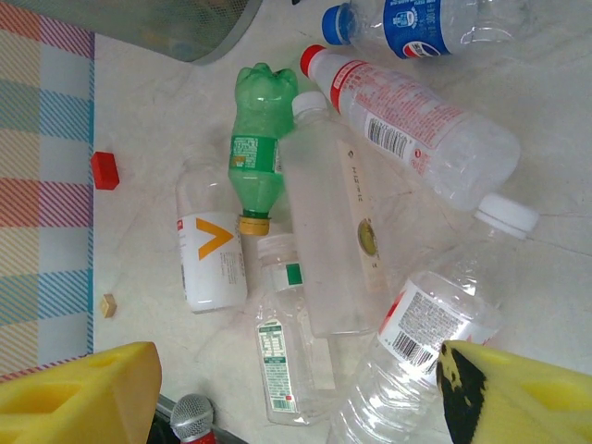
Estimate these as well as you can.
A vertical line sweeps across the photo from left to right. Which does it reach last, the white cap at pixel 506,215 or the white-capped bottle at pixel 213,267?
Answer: The white cap.
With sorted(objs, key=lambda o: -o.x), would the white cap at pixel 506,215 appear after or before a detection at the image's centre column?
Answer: Before.
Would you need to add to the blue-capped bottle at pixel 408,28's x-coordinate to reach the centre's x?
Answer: No.
